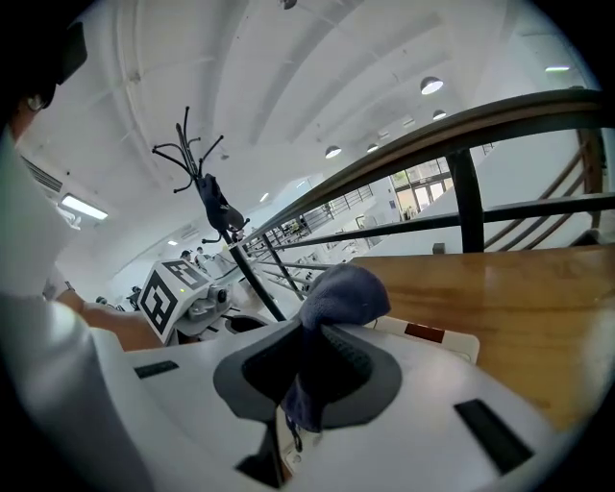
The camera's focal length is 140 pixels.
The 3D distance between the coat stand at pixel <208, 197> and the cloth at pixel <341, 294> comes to 701 millimetres.
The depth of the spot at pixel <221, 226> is 617 millimetres.
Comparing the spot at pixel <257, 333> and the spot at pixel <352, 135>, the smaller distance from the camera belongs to the spot at pixel <257, 333>.
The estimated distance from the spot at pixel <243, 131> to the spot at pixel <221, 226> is 4732 millimetres.
